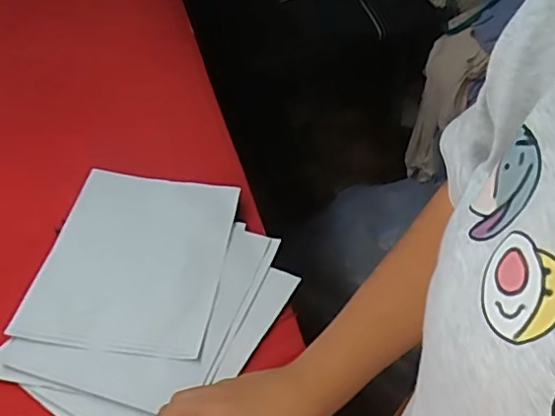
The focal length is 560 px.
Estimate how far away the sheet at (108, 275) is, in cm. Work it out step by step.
Edge pixels: (28, 287), (210, 315)
Actual span ≈ 22.3 cm
Apparent span = sqrt((210 - 28)^2 + (315 - 287)^2) = 184 px
Distance from the camera = focal length * actual span / apparent span = 560 * 22.3 / 184 = 67.9 cm
